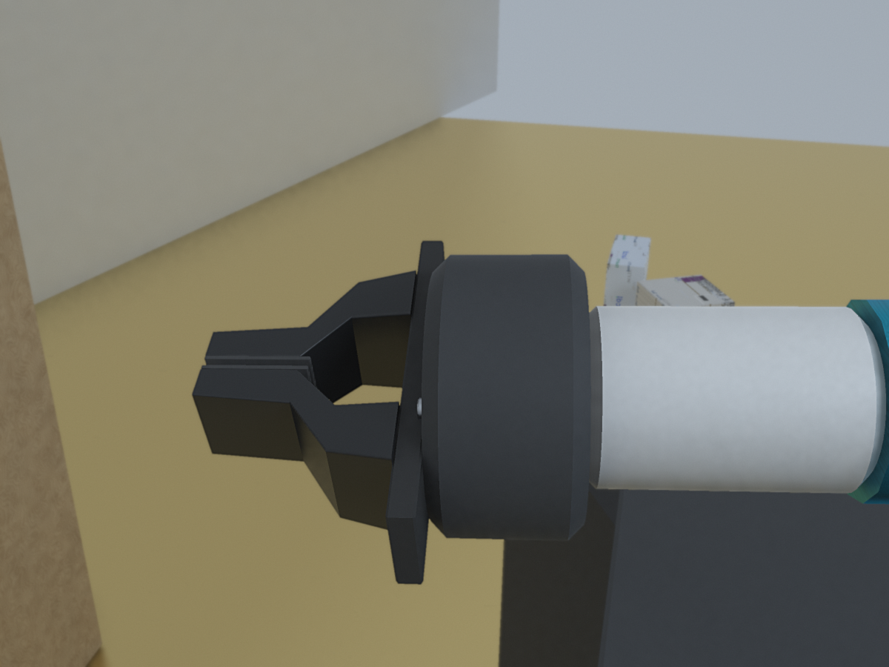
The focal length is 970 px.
**what depth is the surface at x=26, y=501 at
Give it in mm. A rough figure will do. Number only.**
1334

**Check whether the distance from the camera to the surface at x=419, y=264 exceeds 100 millimeters. Answer yes or no.**
Yes.

**How far from the camera would you say the surface at x=417, y=277 is, in mm? A rough figure will do. Number only.**
244

**The surface at x=447, y=426 is how far from the camera, in mm? A rough figure will do. Number only.**
198

**Does the camera see the surface at x=372, y=366 at a greater distance than the surface at x=876, y=612? Answer yes or no.**
No.

